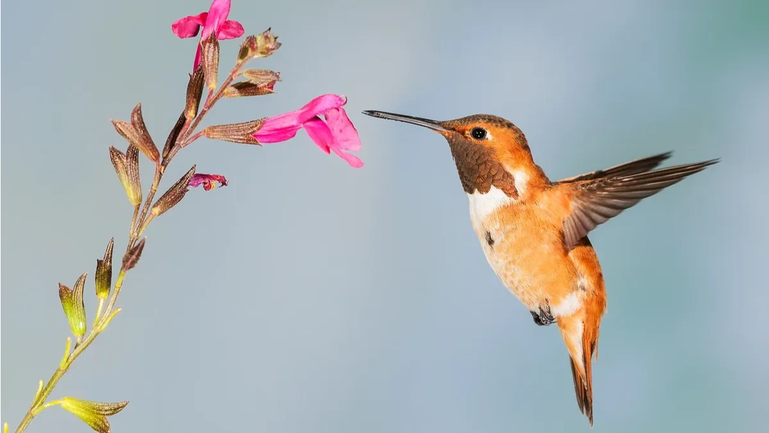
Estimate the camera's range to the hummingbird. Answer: 21.3 cm.
